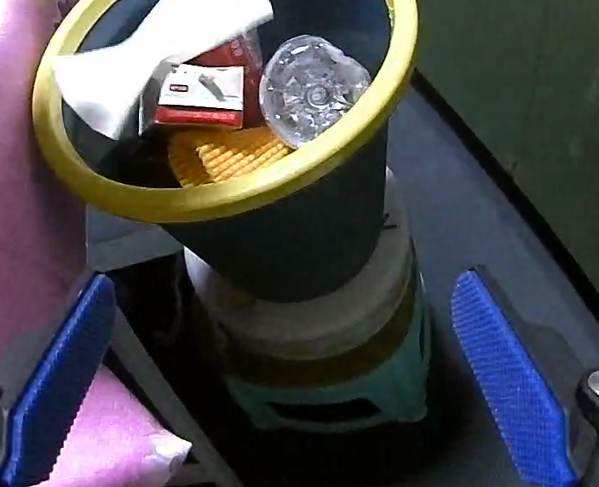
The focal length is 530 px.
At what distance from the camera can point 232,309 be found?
48.3 centimetres

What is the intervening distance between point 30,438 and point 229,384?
0.539m

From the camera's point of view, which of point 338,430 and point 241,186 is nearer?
point 241,186

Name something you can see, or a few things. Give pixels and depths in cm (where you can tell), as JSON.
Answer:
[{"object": "clear plastic bottle", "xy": [312, 89]}, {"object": "white paper napkin", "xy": [144, 60], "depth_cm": 28.8}]

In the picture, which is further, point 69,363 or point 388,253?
point 388,253

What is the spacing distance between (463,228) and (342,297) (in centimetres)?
50.5

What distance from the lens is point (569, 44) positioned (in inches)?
19.20

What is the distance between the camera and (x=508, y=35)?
23.50 inches

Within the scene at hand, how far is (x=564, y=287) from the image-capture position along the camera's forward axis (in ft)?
2.675

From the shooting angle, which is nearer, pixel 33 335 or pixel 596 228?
pixel 33 335

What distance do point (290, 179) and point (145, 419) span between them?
0.144 m

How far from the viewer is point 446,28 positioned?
0.751m

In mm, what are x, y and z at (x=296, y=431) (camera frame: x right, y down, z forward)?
(-3, 308, 818)

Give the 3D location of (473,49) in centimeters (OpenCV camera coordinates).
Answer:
(26.0, -27.6, 70.6)

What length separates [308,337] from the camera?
0.471 metres

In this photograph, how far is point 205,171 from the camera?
300 mm

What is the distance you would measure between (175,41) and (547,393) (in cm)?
29.5

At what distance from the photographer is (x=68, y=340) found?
0.089m
